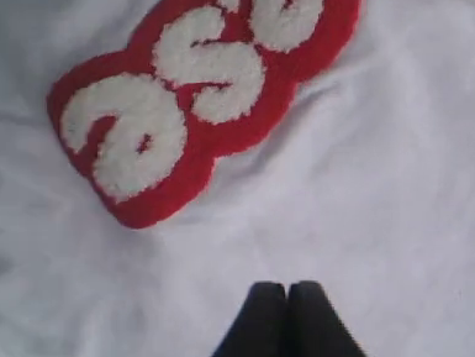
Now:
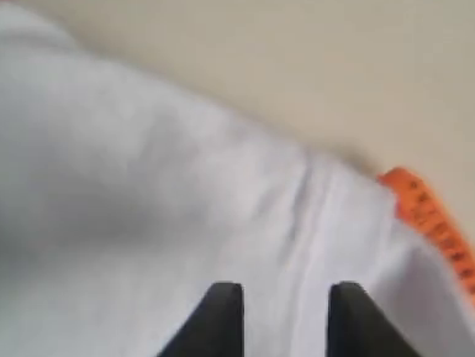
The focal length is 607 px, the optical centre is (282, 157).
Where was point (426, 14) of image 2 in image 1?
out of view
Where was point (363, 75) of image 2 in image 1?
out of view
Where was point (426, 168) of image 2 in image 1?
out of view
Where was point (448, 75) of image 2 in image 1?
out of view
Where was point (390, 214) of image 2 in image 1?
out of view
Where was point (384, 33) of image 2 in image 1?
out of view
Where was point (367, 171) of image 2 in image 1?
out of view
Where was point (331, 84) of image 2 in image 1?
out of view
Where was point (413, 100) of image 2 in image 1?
out of view
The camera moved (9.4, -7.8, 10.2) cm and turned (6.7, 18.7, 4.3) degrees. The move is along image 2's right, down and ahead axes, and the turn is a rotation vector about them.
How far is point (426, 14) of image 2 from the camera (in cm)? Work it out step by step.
In image 1: out of view, so can't triangulate
Estimated depth ≈ 20.3 cm
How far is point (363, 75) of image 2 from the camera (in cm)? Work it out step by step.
In image 1: out of view, so can't triangulate
Estimated depth ≈ 19.3 cm
